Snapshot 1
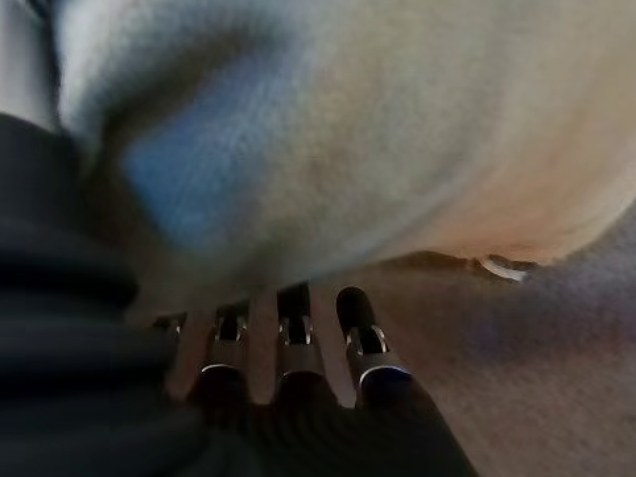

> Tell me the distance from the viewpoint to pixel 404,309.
337 millimeters
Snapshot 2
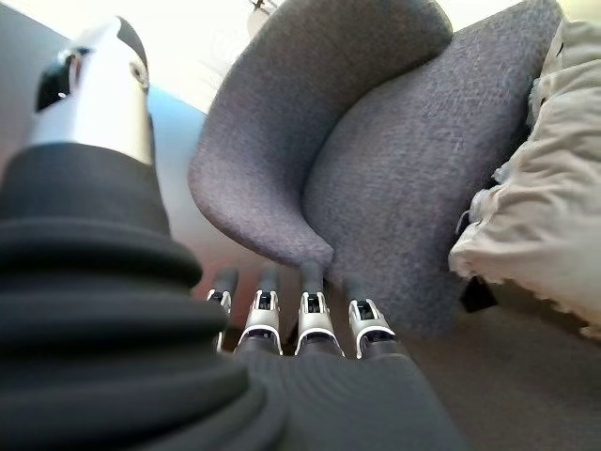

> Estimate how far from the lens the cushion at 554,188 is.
389 millimeters
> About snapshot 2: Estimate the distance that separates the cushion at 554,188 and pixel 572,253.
84 millimeters
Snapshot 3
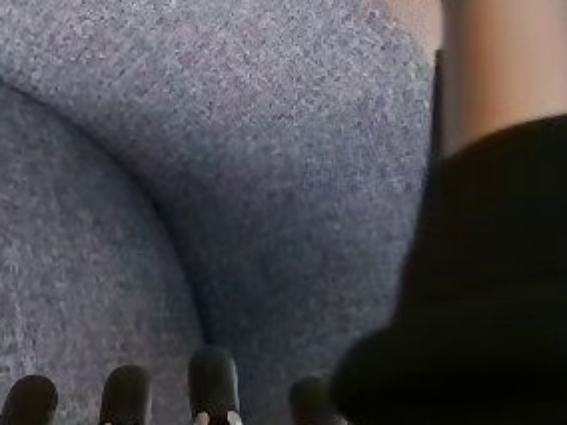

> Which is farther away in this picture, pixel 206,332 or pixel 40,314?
pixel 206,332
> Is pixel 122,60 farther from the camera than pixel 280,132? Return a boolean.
false
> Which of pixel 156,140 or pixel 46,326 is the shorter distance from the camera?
pixel 46,326
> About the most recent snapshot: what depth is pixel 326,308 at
725 millimeters
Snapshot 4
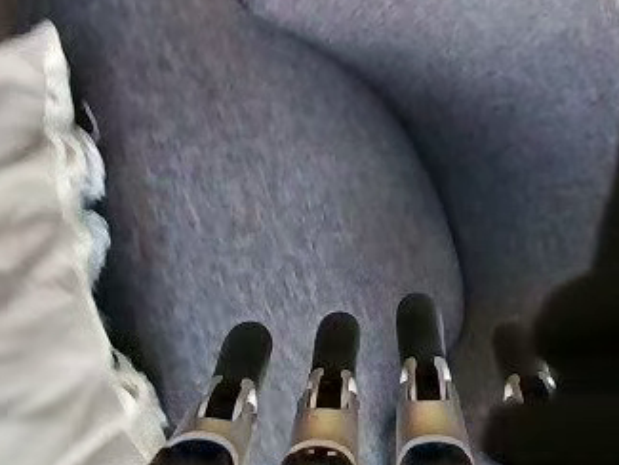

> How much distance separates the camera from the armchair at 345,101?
762 millimeters
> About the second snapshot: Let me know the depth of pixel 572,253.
376 millimeters
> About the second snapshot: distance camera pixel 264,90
943 millimeters
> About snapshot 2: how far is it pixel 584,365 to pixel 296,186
743 millimeters
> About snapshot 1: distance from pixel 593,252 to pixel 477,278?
67 millimeters
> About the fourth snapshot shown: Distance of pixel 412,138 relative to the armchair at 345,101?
210 millimeters
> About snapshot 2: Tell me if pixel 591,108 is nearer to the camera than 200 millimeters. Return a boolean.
false
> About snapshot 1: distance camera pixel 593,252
298 millimeters
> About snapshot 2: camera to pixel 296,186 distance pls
970 millimeters
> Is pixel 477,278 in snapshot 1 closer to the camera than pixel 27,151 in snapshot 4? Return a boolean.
true
